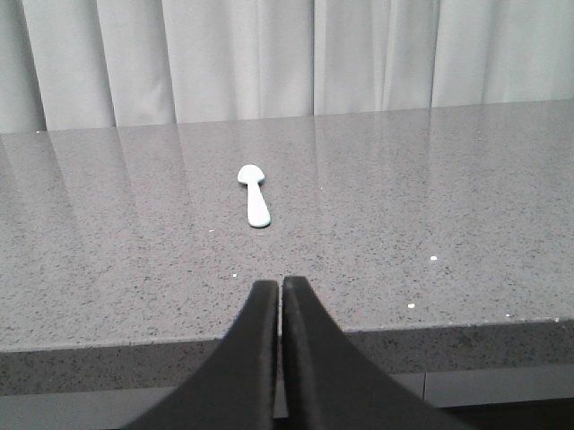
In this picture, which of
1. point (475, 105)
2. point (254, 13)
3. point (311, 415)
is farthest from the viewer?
point (475, 105)

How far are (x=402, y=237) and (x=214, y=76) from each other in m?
0.578

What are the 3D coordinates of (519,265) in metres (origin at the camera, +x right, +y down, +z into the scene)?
(0.185, 0.052, 0.342)

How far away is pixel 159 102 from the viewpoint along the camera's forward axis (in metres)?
0.866

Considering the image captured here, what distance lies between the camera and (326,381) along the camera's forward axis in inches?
2.83

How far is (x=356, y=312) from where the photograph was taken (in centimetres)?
30.3

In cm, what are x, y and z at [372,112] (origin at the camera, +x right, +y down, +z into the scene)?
(18.5, -16.3, 85.9)

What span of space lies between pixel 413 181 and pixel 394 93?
0.396m

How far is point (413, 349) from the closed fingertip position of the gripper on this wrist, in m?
0.205

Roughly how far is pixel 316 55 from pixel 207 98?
0.727ft

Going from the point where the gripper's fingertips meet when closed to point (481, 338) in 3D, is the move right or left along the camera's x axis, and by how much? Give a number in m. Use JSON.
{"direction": "right", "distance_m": 0.131}

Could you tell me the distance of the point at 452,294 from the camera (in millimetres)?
315

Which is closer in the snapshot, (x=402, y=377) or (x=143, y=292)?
(x=402, y=377)

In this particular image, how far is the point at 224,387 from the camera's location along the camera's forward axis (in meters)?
0.070

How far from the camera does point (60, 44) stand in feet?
2.695

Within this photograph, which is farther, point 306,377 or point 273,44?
point 273,44

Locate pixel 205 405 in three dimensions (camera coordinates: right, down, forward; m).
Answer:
(-0.010, 0.030, 0.064)

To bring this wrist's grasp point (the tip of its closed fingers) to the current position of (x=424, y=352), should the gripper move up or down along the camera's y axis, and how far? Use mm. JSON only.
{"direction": "down", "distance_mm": 71}

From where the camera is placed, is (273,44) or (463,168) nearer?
(463,168)

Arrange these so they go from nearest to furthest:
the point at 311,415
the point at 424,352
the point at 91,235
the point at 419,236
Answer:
1. the point at 311,415
2. the point at 424,352
3. the point at 419,236
4. the point at 91,235

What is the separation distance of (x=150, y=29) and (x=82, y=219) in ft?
1.554

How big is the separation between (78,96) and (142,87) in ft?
0.410

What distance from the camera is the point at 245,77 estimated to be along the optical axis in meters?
0.859

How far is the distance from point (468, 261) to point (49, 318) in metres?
0.315

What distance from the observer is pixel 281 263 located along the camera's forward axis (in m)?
0.365

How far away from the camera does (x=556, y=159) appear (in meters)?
0.551

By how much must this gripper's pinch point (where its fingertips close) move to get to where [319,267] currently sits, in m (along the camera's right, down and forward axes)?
(0.034, 0.026, 0.237)
